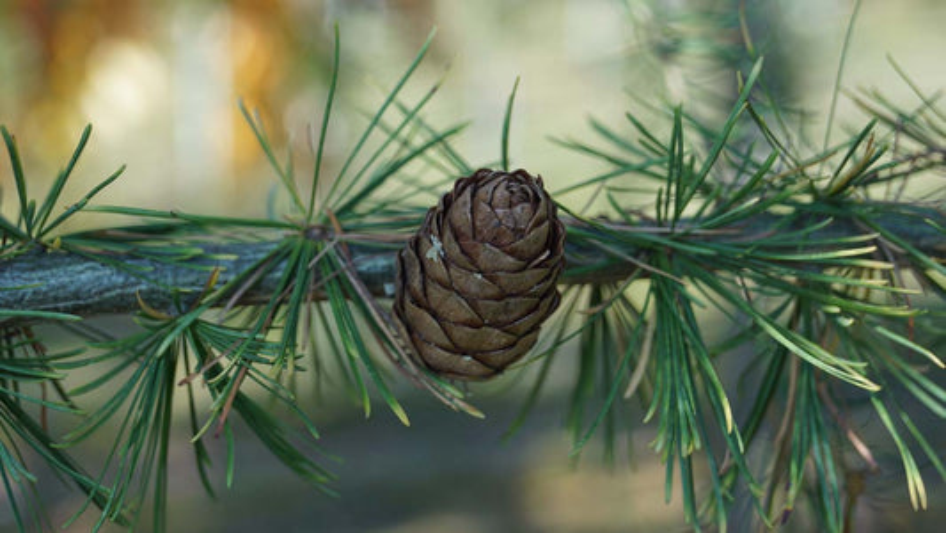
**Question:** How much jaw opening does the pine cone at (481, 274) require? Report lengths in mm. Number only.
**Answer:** 22

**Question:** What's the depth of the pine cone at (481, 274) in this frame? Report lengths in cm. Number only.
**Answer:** 17.3

